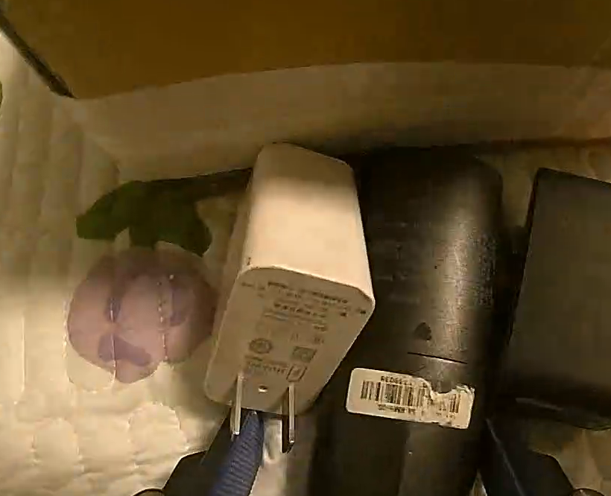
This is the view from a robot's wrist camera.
Q1. Distance of the spot at (282,403) from the lens? Use a full sentence.
A1. By my estimate, the spot at (282,403) is 104 mm from the camera.

Q2. Quick check: how far is the spot at (282,403) from the spot at (426,253)? Use a full sentence.
A2. The spot at (426,253) lies at a distance from the spot at (282,403) of about 50 mm.

Q3. The spot at (264,462) farther than the spot at (495,18) by? Use a full sentence.
A3. Along the optical axis, the spot at (264,462) lies beyond the spot at (495,18) by 35 mm.

Q4. nearer the camera? the spot at (115,461) or the spot at (39,103)
Use a full sentence.
A4. Weighing the spot at (115,461) against the spot at (39,103) for camera distance, the nearer is the spot at (115,461).

Q5. Given the spot at (426,253) and the spot at (111,306), return the one farther from the camera. Use a full sentence.
A5. Measured from the camera, the farther of the spot at (426,253) and the spot at (111,306) is the spot at (111,306).

